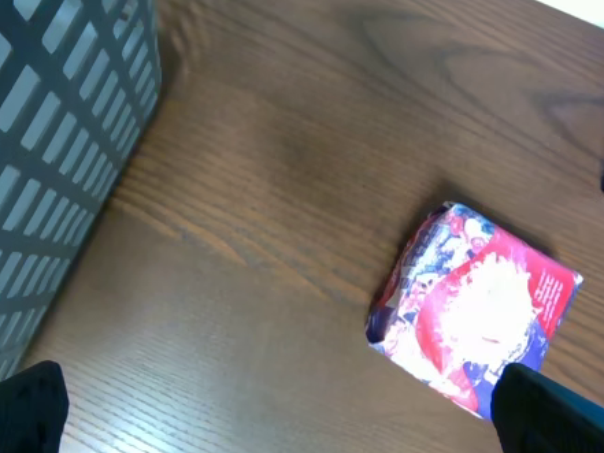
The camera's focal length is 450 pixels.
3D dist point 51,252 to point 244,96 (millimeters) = 217
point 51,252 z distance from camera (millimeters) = 268
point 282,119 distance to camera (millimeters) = 404
